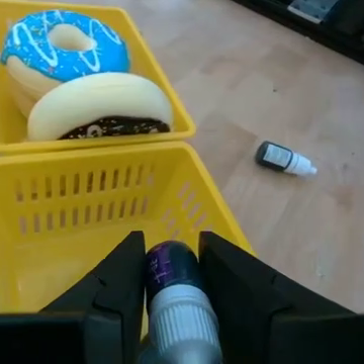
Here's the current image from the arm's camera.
Up-down offset from the TCP line to the doughnuts located at <57, 46>, per the wrist camera? up by 68 millimeters
Relative to the gripper, how far over to the left or right is the doughnuts located at <57, 46>? left by 63 millimeters
Along the gripper's pointing direction, how far is the fingertip plane from the doughnuts located at <57, 46>? approx. 130 millimeters
In a straight line, how far is the small purple-capped bottle located at <173, 286> from the fingertips? approx. 29 millimeters
